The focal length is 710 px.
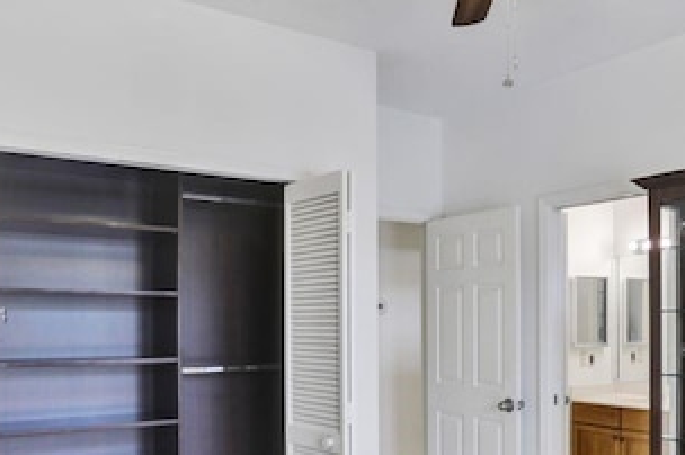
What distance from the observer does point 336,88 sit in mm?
3959

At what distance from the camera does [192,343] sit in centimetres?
390

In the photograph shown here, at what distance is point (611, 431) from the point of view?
4.96 meters

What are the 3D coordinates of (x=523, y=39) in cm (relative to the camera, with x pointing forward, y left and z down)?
(375, -95, -97)

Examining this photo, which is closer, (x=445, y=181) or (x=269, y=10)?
(x=269, y=10)

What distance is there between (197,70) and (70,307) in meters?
1.28

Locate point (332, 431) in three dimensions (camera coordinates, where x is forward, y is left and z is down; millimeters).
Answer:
(3249, 43, 942)

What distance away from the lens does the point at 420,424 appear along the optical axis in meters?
6.07

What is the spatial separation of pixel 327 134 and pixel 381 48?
0.56 metres

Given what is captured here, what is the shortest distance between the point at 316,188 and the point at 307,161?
0.41 m

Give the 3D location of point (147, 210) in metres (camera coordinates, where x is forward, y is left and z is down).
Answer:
(3.84, 0.96, -0.07)

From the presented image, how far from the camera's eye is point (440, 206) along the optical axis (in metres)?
5.07

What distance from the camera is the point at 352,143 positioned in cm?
399

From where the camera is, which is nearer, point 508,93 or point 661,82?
point 661,82

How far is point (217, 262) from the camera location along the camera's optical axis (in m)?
4.00

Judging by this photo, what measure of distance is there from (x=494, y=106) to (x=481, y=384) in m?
1.80

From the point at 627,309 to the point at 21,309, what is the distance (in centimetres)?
463

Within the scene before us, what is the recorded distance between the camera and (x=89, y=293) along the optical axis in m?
3.50

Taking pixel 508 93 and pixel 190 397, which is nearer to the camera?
pixel 190 397

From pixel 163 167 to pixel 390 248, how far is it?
2.88m

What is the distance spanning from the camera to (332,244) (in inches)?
131
